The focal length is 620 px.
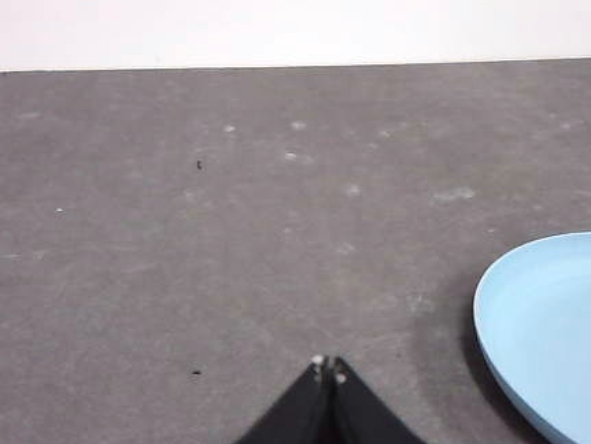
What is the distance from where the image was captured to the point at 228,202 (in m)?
0.464

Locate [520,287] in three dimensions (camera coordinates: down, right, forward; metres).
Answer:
(0.037, 0.126, 0.343)

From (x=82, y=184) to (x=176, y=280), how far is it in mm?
158

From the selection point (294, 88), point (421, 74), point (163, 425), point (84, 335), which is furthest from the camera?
point (421, 74)

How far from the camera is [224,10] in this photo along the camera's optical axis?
29.40 inches

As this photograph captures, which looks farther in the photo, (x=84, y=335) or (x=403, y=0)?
(x=403, y=0)

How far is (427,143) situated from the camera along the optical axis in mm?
570

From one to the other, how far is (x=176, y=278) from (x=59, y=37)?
0.477 m

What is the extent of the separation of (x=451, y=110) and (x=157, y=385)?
1.510 ft

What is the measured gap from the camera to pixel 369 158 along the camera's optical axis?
0.537m

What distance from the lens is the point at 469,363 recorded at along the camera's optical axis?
1.014 ft

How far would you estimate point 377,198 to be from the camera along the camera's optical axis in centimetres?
47.1

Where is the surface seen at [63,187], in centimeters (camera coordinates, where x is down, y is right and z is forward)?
(-2.6, -17.4, 48.3)

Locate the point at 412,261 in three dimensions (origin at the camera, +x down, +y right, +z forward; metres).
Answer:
(0.025, 0.075, 0.395)

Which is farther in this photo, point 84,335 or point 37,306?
point 37,306

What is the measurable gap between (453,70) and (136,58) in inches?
15.07

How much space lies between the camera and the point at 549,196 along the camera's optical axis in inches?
18.72

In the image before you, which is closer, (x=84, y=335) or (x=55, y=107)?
(x=84, y=335)

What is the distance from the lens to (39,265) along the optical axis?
0.387 m

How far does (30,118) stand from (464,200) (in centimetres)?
41.2

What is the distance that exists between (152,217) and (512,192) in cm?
27.3

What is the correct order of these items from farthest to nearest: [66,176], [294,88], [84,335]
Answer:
[294,88]
[66,176]
[84,335]

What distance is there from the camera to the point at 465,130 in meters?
0.595
